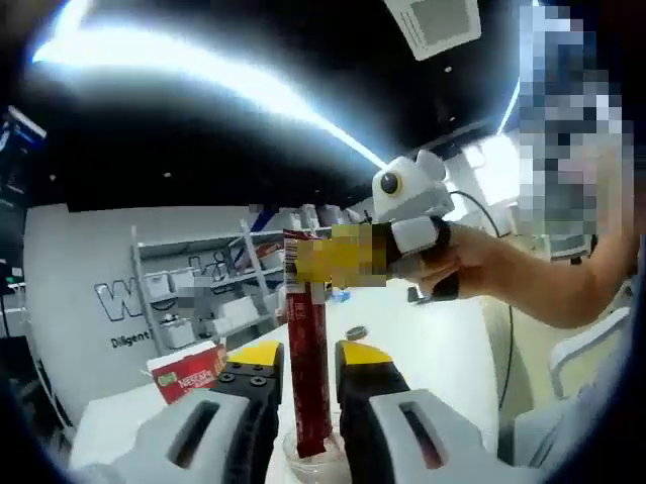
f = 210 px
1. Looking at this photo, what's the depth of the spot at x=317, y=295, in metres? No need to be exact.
The camera is 0.12 m from the spot at x=317, y=295.
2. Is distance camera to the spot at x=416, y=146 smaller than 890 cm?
Yes
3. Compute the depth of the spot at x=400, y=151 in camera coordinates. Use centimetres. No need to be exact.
About 399 cm from the camera.
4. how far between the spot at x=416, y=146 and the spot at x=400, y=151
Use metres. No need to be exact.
I get 0.39 m.
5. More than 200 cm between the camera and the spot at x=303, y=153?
Yes
